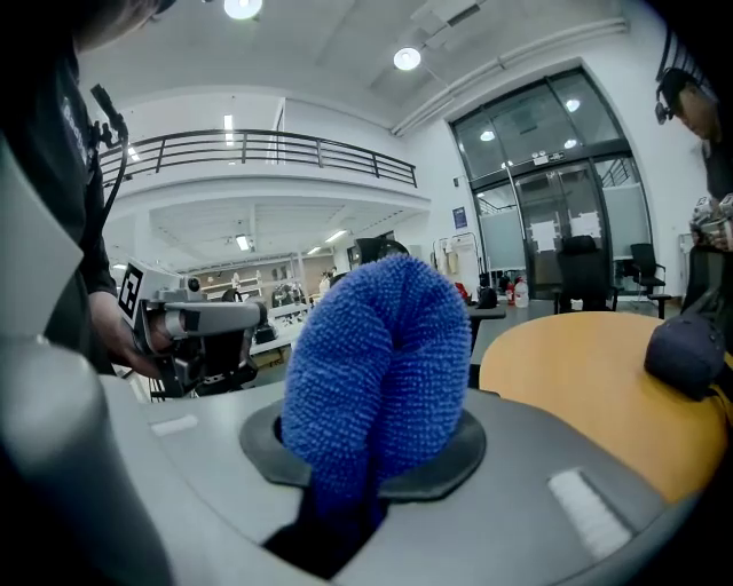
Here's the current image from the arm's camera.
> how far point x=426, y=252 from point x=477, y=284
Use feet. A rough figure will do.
5 ft.
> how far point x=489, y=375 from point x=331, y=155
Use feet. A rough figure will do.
12 ft.
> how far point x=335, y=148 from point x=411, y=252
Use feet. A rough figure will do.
9 ft.
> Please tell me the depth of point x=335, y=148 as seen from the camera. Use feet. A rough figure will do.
9 ft.
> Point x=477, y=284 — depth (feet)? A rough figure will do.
11 ft.
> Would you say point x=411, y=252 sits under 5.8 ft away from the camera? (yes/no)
No.
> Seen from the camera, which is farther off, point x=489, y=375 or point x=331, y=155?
Point x=331, y=155.
